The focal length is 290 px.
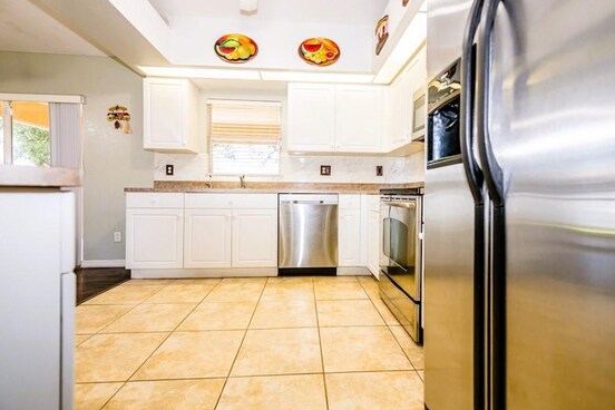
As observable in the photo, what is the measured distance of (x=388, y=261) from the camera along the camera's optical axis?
222 cm

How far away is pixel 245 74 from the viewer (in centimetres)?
318

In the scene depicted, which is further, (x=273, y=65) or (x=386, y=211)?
(x=273, y=65)

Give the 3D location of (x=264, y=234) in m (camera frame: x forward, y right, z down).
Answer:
(3.08, -0.45, 0.31)

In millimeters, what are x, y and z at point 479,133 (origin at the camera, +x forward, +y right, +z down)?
(655, 409, -171)

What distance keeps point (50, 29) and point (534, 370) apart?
4.66 meters

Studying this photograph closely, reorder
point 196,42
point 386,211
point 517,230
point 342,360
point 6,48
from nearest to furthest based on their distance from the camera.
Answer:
point 517,230 < point 342,360 < point 386,211 < point 196,42 < point 6,48

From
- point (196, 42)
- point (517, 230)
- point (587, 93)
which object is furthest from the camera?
point (196, 42)

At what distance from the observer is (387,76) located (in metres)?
3.04

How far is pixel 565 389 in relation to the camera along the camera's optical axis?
1.73 ft

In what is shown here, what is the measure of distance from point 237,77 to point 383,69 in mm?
1627

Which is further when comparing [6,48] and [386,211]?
[6,48]

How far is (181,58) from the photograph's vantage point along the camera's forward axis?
2960 millimetres

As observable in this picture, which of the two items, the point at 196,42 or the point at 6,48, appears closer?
the point at 196,42

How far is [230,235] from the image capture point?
3072 mm

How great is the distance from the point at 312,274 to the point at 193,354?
5.45ft

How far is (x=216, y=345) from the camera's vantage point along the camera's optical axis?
1745 mm

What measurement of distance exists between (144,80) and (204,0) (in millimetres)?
1168

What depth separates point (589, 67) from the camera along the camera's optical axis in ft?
1.48

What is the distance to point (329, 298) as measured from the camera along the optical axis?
8.16 feet

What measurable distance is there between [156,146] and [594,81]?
3605 mm

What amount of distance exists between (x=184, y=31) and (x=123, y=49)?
2.01 ft

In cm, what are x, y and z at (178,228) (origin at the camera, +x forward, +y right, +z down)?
(305, -132, 24)
